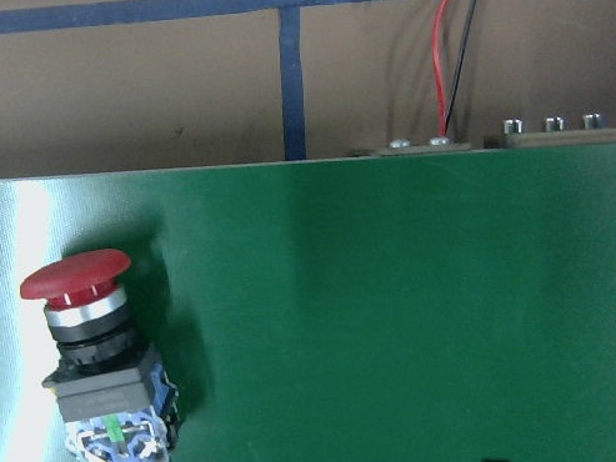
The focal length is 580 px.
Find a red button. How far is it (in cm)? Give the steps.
Pixel: (75, 280)
Edge pixels: (22, 296), (129, 265)
Span in pixels = √((129 - 22)² + (296 - 265)²) = 111 px
True span ≈ 3.8 cm
Distance from the camera = focal length · true span / span in pixels = 580 · 3.8 / 111 = 19.9 cm
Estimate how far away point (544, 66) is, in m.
0.268
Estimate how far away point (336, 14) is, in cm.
26.8
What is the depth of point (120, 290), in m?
0.210
